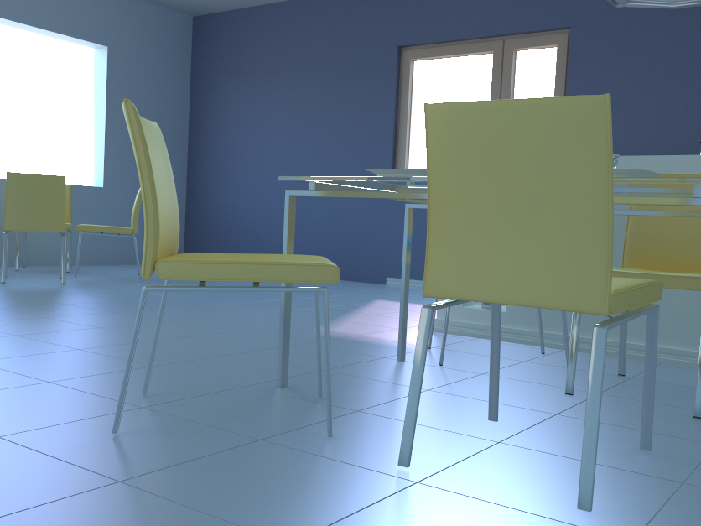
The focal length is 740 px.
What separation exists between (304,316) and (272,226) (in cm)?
329

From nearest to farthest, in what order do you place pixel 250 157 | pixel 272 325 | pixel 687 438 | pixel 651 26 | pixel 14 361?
pixel 687 438 < pixel 14 361 < pixel 272 325 < pixel 651 26 < pixel 250 157

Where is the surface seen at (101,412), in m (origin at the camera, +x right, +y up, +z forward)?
(-0.58, -0.35, 1.75)

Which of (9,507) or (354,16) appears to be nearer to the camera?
(9,507)

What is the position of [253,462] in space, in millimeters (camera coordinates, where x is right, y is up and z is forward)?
(-186, -383, 1431)

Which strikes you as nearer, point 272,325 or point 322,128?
point 272,325

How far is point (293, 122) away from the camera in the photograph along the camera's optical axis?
6.81m

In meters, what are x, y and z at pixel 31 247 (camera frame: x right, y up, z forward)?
(-2.68, 0.13, 6.35)

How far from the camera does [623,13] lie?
5.05 metres

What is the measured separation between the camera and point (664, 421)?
74.7 inches

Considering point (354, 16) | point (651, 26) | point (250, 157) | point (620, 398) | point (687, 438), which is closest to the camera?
point (687, 438)

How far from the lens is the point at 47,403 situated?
1817mm

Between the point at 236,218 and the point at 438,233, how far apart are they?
19.5 feet

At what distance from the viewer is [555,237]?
129 cm

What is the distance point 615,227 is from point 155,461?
215 centimetres

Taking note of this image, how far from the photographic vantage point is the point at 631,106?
502cm

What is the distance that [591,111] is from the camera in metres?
1.22

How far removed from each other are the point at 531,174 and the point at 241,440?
810 mm

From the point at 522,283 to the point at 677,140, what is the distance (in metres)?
4.08

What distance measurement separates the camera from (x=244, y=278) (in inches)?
62.1

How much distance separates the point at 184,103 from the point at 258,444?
650 cm

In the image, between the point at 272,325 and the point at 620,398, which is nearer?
the point at 620,398

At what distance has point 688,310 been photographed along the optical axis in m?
2.77
